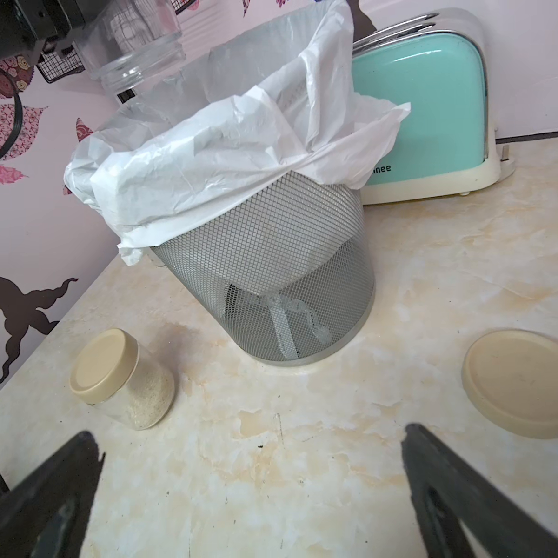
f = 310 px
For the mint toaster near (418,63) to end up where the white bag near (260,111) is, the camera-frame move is 18.7 cm left, 13.5 cm down and 17.8 cm back.
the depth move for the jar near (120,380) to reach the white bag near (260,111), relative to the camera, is closer
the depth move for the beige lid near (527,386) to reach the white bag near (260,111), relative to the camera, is closer
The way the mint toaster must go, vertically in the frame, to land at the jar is down.
